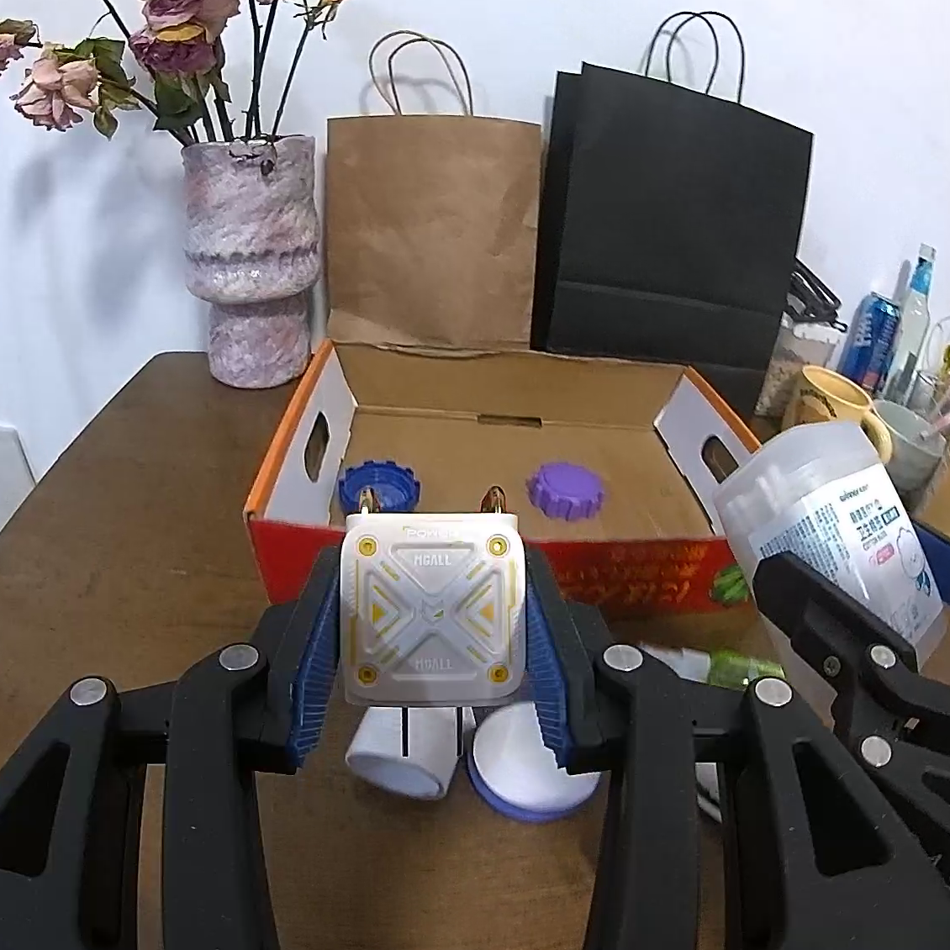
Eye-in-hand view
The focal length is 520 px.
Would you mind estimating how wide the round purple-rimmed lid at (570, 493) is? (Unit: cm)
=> 6 cm
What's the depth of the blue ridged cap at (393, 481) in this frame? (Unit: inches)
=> 14 in
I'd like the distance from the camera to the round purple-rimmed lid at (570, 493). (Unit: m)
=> 0.35 m
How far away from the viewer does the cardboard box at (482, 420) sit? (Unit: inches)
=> 18 in
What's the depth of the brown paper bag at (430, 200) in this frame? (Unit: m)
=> 0.44 m
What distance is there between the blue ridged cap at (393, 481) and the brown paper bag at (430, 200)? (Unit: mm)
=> 264 mm
